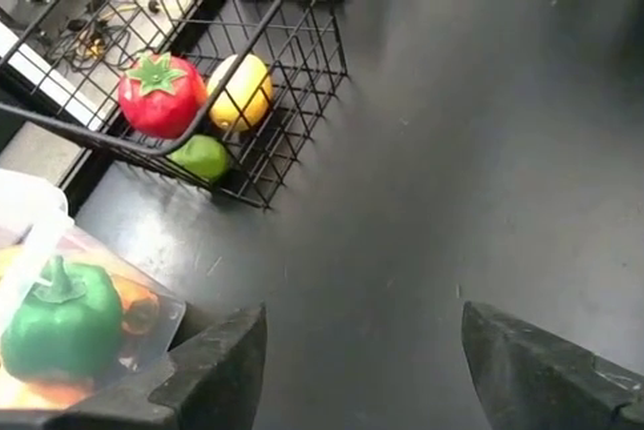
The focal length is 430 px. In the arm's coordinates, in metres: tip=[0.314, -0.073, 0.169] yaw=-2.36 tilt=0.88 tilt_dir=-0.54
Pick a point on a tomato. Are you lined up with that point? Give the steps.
Tomato: at (161, 92)
Where the gripper would land if it went straight down: (431, 409)
Offset right in the picture: about -0.178 m
Offset up in the picture: about 0.235 m
Picture right, in the arm's axes = (cos(yaw), sin(yaw)) = (cos(-2.36), sin(-2.36)) = (-0.710, -0.704)
Picture up, in the arm's axes = (-sin(yaw), cos(yaw)) = (0.704, -0.710)
Move = offset right * picture right + offset up * picture up = -0.178 * (-0.710, -0.704) + 0.235 * (0.704, -0.710) = (0.292, -0.042) m
New position = tip + move = (0.314, -0.073) + (0.292, -0.042) = (0.606, -0.115) m
Distance to move = sqrt(0.292^2 + (-0.042)^2) = 0.295 m
Lined up (within 0.02 m)? 0.295 >= 0.02, so no
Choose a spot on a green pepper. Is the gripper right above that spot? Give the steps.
Green pepper: at (61, 338)
Where the gripper would land if it went straight down: (431, 409)
Offset right in the picture: about -0.209 m
Offset up in the picture: about 0.038 m
Picture right, in the arm's axes = (cos(yaw), sin(yaw)) = (cos(-2.36), sin(-2.36)) = (-0.710, -0.704)
Picture up, in the arm's axes = (-sin(yaw), cos(yaw)) = (0.704, -0.710)
Move = offset right * picture right + offset up * picture up = -0.209 * (-0.710, -0.704) + 0.038 * (0.704, -0.710) = (0.175, 0.120) m
New position = tip + move = (0.314, -0.073) + (0.175, 0.120) = (0.489, 0.047) m
Distance to move = sqrt(0.175^2 + 0.120^2) = 0.212 m
Lined up (within 0.02 m)? 0.212 >= 0.02, so no
